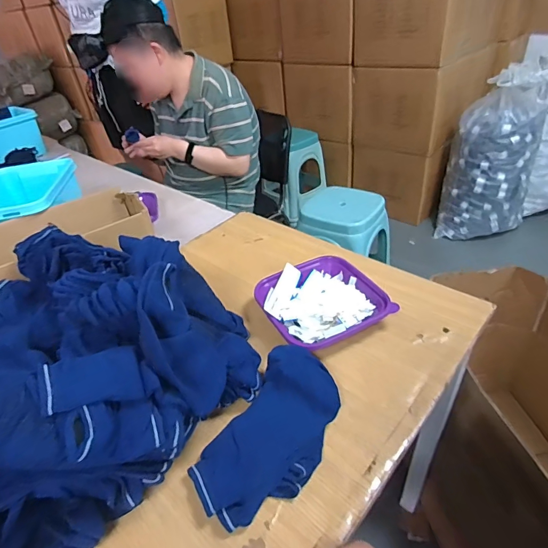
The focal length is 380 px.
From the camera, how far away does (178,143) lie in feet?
4.190

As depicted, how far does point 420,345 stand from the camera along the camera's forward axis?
0.572 m

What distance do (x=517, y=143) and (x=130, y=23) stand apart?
1.580m

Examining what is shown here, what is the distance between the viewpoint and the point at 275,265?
2.560 feet

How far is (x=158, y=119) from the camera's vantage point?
1474 millimetres

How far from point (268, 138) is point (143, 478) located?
4.767ft

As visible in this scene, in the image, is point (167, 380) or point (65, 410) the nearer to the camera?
point (65, 410)

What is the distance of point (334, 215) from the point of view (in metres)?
1.484

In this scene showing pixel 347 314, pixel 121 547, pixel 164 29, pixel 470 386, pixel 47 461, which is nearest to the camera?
pixel 47 461

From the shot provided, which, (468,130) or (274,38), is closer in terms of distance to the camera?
(468,130)

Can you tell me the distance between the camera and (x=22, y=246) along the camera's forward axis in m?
0.565

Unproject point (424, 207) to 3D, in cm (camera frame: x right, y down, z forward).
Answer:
(83.8, -37.4, 212.1)

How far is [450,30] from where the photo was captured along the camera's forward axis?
162.1 cm

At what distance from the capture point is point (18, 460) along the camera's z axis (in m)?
0.349

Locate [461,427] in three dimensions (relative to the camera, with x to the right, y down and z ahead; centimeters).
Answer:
(39.2, 32.1, 79.5)

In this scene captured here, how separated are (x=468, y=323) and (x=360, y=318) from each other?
0.177 metres

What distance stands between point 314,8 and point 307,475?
217.7cm

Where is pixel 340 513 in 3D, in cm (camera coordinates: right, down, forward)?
(7.1, 25.5, 40.4)

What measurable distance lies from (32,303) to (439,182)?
201.3 cm

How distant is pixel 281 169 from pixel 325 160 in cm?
81.6

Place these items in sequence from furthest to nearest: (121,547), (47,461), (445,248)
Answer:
(445,248), (121,547), (47,461)

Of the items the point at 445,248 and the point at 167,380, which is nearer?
the point at 167,380

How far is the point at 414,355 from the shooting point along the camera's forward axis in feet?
1.832
